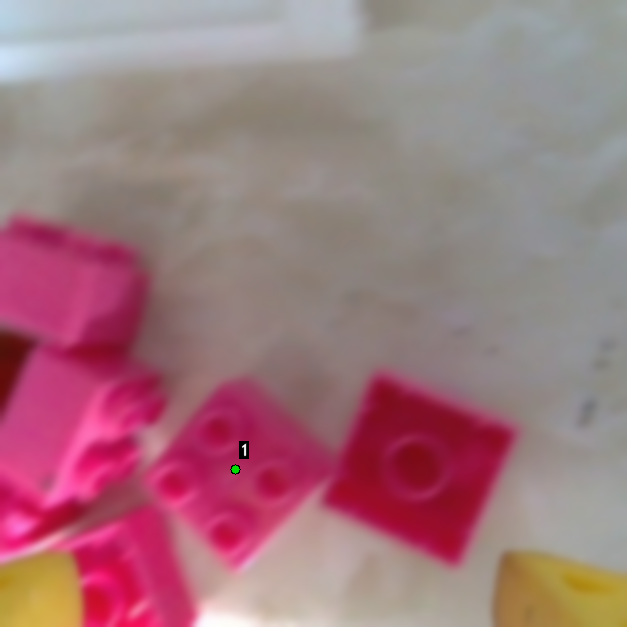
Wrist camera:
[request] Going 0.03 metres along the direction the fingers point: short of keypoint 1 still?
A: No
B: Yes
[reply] B
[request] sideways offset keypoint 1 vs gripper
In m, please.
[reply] 0.011 metres left
